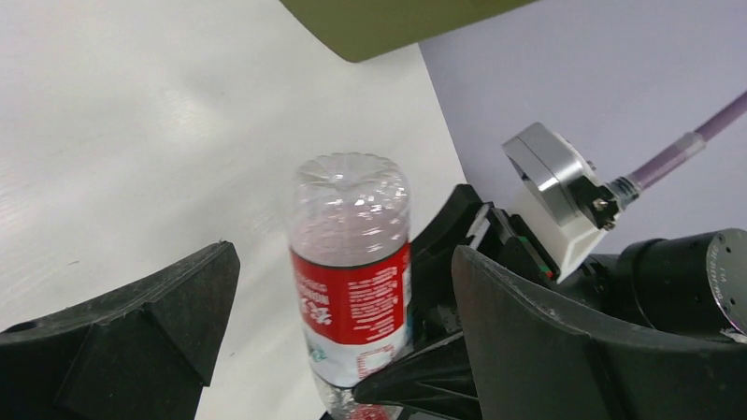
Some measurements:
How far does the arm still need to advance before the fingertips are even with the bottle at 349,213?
3.7 centimeters.
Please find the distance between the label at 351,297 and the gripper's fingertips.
About 6.0 centimeters straight-line.
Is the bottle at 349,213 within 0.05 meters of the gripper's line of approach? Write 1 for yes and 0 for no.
1
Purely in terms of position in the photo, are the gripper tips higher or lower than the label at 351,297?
In the photo, the gripper tips appear higher than the label at 351,297.
